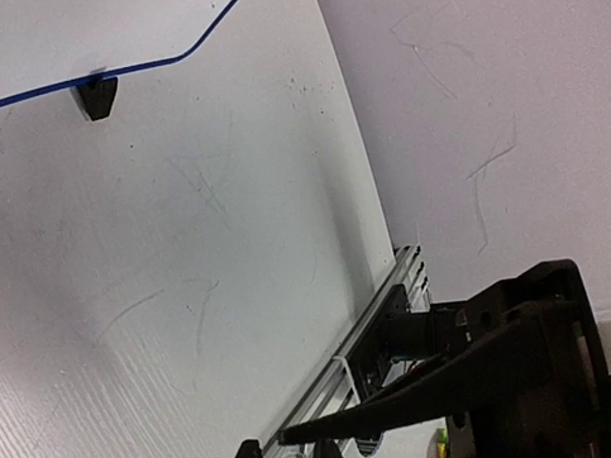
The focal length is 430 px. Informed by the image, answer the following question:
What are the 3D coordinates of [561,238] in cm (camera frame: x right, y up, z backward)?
(38.7, -1.3, -57.5)

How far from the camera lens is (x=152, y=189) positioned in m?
0.285

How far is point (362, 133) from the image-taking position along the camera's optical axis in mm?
662

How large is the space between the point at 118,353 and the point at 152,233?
84 mm

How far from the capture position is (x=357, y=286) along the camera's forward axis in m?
0.541

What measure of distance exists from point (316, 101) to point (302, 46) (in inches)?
2.95

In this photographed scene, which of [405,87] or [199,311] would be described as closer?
[199,311]

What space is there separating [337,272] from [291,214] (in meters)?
0.106

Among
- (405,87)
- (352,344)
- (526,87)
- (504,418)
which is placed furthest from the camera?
(405,87)

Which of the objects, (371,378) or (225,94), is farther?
(371,378)

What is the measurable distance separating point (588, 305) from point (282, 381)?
30.9 cm

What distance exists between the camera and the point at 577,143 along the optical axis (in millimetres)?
523

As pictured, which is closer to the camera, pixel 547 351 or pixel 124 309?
pixel 547 351

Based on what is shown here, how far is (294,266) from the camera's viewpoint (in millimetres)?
423

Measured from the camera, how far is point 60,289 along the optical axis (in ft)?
0.704

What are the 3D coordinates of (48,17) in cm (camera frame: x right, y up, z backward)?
(-16.4, 13.7, -22.0)

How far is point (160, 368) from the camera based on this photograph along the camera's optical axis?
266 mm

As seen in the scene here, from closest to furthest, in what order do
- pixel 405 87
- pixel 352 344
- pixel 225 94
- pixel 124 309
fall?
pixel 124 309 < pixel 225 94 < pixel 352 344 < pixel 405 87

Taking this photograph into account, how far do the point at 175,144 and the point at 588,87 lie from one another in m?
0.541

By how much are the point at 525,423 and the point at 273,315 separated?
28.7 cm

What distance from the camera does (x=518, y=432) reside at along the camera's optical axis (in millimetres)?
118

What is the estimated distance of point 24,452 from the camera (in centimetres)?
17.4

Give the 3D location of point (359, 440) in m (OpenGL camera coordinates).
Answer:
(0.065, -0.248, -0.461)
